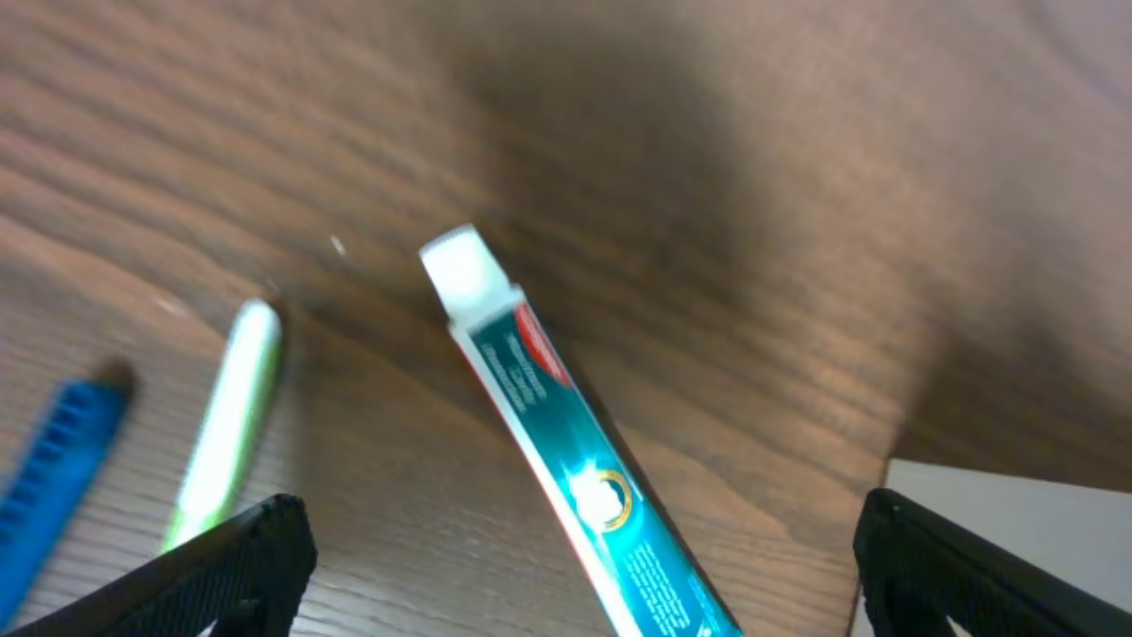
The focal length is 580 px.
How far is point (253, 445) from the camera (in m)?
0.143
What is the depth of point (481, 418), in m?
0.159
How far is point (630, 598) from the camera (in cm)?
14.9
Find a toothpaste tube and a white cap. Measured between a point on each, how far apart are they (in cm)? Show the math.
Toothpaste tube: pixel (655, 591), depth: about 15.1 cm
White cap: pixel (462, 266), depth: about 14.2 cm
Offset in the image plane: about 9.8 cm
Depth offset = 15.1 - 14.2 = 0.9 cm
Total distance = sqrt(offset in the image plane^2 + depth offset^2) = sqrt(9.8^2 + 0.9^2) = 9.8 cm
